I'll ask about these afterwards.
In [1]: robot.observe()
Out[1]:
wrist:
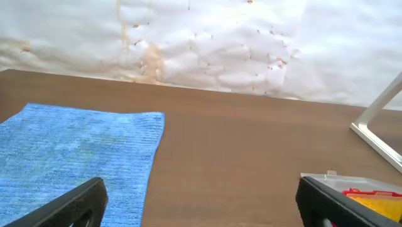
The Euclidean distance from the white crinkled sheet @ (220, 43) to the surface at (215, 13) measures 0.079 m.
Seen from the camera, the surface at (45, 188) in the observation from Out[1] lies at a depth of 0.275 m.
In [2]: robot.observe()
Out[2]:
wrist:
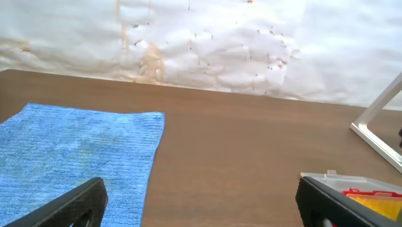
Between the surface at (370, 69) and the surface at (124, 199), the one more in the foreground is the surface at (124, 199).
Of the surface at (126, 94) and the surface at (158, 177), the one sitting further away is the surface at (126, 94).
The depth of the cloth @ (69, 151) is 0.339 m.
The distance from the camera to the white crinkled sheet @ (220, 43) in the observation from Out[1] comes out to 0.563 m.
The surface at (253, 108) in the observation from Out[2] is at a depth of 0.551 m.
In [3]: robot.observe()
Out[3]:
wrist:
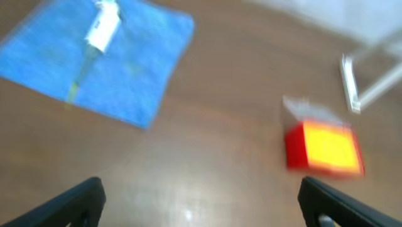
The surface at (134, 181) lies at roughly 0.323 m from the camera.
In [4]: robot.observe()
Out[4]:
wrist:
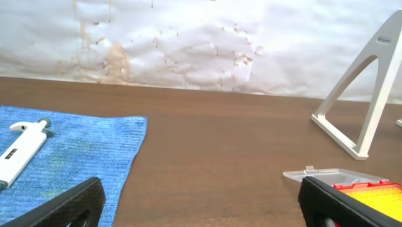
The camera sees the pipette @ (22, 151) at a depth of 0.303 m.
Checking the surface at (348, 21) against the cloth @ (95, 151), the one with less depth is the cloth @ (95, 151).
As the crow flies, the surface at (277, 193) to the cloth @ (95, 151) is 0.308 m.
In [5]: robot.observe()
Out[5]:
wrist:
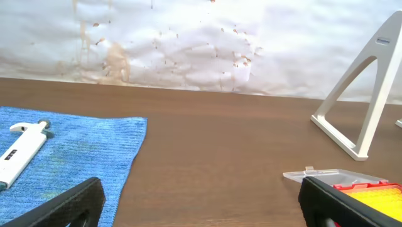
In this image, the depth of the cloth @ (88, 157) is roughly 0.333 m.
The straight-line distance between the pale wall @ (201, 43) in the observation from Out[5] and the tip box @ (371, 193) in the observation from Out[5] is 0.478 m.
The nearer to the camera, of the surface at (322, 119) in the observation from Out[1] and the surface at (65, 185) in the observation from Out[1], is the surface at (65, 185) in the observation from Out[1].
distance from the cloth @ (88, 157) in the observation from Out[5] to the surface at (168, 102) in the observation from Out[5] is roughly 0.249 m
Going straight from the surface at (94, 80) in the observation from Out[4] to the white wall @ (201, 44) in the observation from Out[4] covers 0.322 m.
